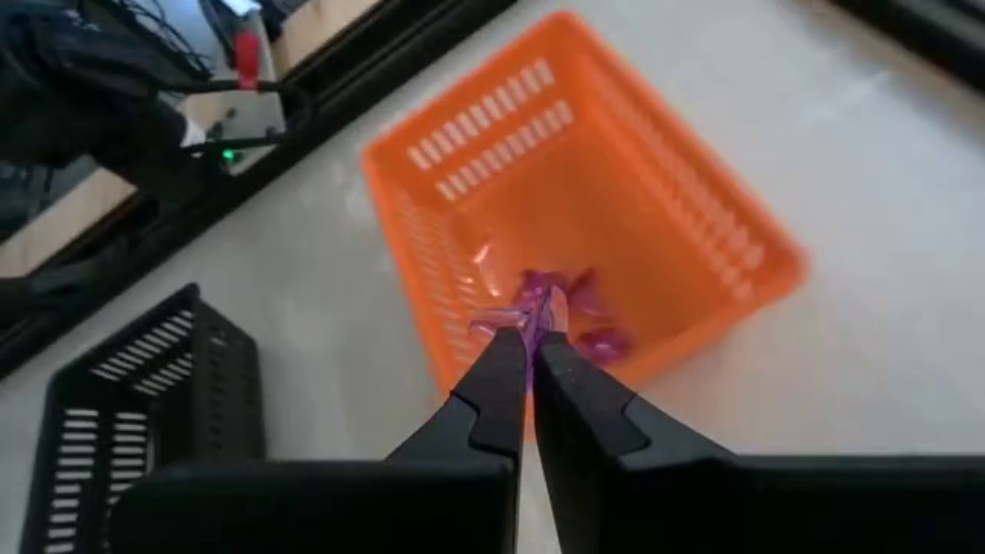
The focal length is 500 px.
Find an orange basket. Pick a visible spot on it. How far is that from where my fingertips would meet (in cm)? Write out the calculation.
Where the fingertips would meet: at (538, 361), depth ≈ 10.9 cm
Orange basket: at (545, 174), depth ≈ 25.4 cm
Ahead = object depth - fingertip depth = 25.4 - 10.9 = 14.5 cm
Right of the fingertips ≈ 1.8 cm
Down from the fingertips ≈ -7.0 cm
Distance = sqrt(ahead^2 + right^2 + down^2) = sqrt(14.5^2 + 1.8^2 + (-7.0)^2) = 16.2 cm
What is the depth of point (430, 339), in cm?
17.7
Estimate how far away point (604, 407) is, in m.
0.072
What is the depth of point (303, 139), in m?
0.345
